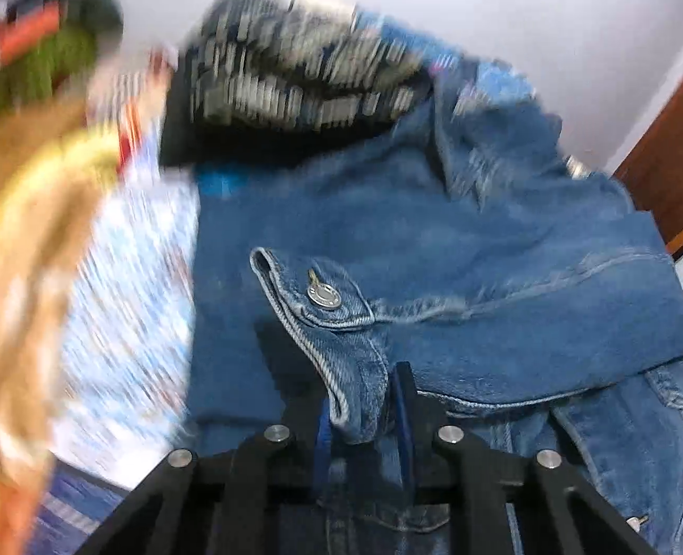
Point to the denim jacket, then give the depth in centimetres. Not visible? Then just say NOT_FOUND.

(470, 227), 24.6 cm

